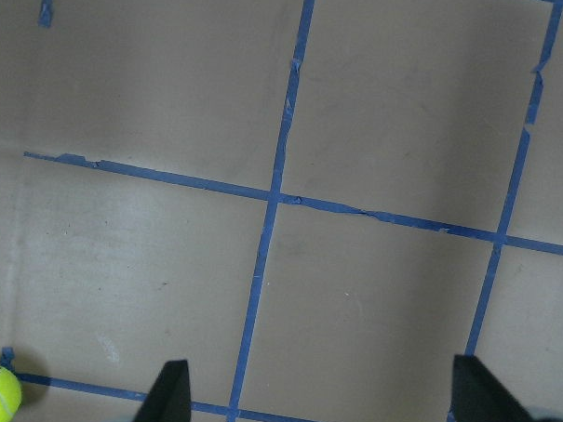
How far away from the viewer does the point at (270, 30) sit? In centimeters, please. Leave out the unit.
41.5
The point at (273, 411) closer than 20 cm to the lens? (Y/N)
N
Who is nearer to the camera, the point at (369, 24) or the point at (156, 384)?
point at (156, 384)
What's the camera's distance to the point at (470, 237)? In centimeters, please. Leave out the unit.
44.6
